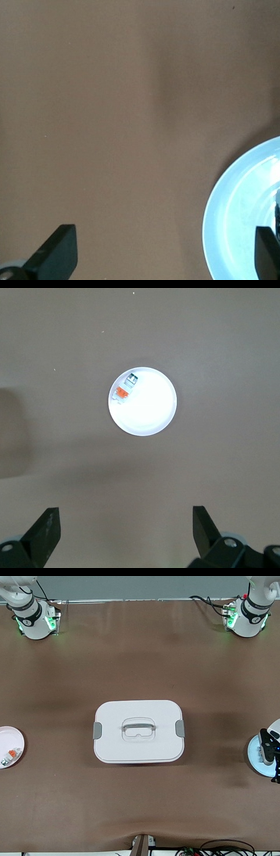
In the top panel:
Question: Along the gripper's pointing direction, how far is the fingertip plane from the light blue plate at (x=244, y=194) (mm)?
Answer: Looks like 89mm.

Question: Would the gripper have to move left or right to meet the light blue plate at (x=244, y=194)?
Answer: Pretty sure it's right.

